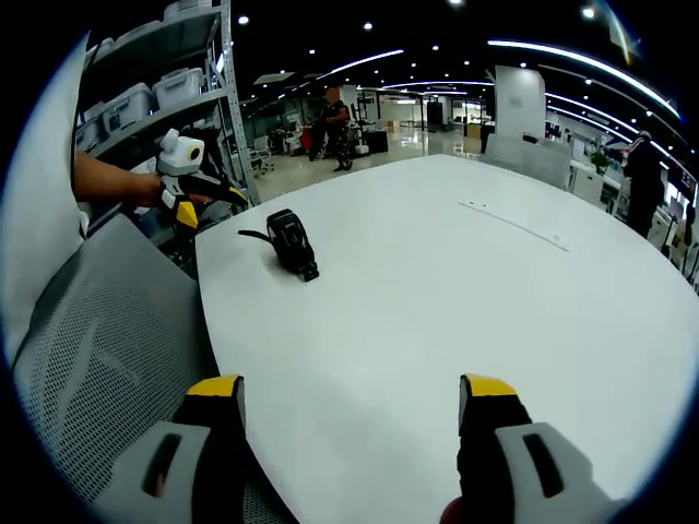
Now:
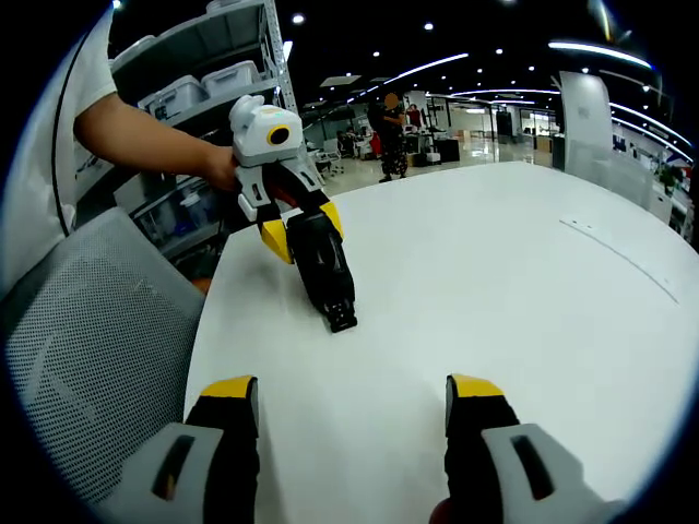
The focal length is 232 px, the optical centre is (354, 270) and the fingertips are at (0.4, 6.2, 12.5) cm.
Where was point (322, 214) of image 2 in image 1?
[290, 213]
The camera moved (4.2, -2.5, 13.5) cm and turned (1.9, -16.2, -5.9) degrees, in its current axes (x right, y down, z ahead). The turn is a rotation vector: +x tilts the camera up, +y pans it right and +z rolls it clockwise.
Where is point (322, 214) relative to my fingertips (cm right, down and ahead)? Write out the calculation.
In image 1: (290, 213)
Lens distortion: too large to triangulate
Estimated depth ~ 21.3 cm
Right of the camera ~ -3.0 cm
Down from the camera ~ -5.3 cm
From the fingertips = (right, down, depth) - fingertips = (-3.0, -5.3, 21.3) - (0.4, 6.2, 12.5) = (-3.4, -11.5, 8.8) cm
Would the fingertips close on that exact spot? no
